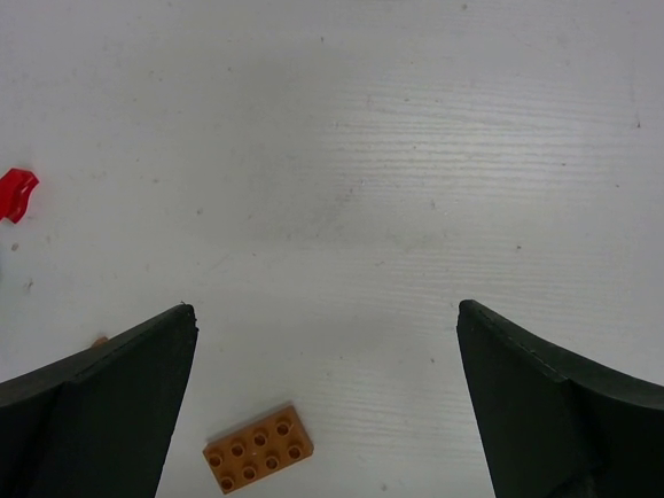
Input: i need the depth for the point at <643, 192>
Write numbers in words.
Output: ten inches
Input: i need the depth for the point at <591, 43>
Write numbers in words.
Output: ten inches
Input: i need the depth for the point at <161, 448>
Write numbers in words.
Output: five inches
Input: i need the depth for the point at <126, 391>
Write numbers in words.
Output: four inches
Input: i need the depth for the point at <320, 111>
Write numbers in words.
Output: eleven inches
Input: i need the depth for the point at <317, 156>
Write numbers in words.
Output: eleven inches
Input: How far does the point at <1, 309> lie from the point of view of this shot? Write numbers in words.
Output: twelve inches
Input: Using depth, how far is the point at <643, 192> from the point at <317, 156>? Write numbers in words.
Output: eight inches
